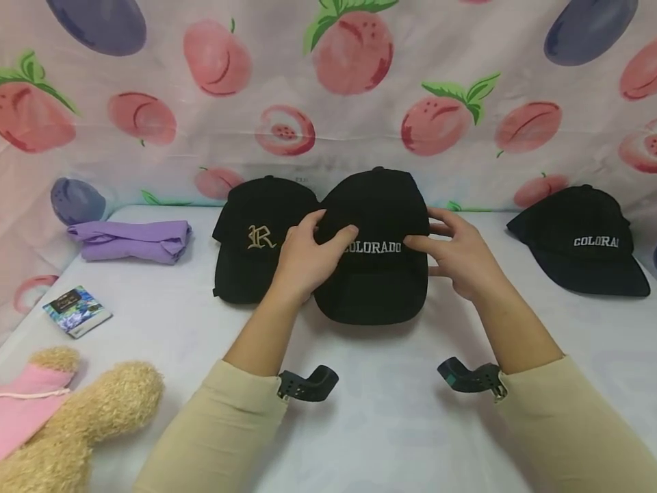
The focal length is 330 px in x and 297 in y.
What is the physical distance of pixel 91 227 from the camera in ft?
1.83

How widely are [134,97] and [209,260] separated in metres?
0.29

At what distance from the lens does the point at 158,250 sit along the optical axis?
1.802 feet

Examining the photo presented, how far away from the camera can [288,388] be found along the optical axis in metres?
0.32

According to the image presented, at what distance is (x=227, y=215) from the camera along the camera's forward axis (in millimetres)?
571

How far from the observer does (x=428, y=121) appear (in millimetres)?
507

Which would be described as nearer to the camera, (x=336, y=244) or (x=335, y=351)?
(x=336, y=244)

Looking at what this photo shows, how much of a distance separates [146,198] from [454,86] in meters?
0.60

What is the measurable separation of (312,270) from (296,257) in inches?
0.99

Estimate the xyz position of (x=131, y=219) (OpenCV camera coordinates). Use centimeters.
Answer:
(-38.0, -5.7, 64.6)

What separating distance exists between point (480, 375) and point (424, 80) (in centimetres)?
42.7

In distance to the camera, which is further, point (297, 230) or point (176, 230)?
point (176, 230)

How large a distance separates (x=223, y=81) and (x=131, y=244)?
12.75 inches

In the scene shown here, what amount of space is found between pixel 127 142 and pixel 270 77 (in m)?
0.29

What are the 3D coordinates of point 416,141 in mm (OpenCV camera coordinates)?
(145, -191, 536)

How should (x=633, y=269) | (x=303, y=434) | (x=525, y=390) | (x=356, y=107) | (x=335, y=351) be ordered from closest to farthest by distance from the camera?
(x=525, y=390)
(x=303, y=434)
(x=335, y=351)
(x=356, y=107)
(x=633, y=269)

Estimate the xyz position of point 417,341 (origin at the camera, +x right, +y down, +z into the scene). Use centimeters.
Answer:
(12.2, 14.5, 44.9)

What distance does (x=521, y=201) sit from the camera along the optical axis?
0.66 meters

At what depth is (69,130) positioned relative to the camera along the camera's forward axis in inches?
21.03

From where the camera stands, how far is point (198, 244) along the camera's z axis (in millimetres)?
608

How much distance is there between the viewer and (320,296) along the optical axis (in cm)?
44.3

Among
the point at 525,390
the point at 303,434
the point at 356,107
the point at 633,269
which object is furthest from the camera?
the point at 633,269
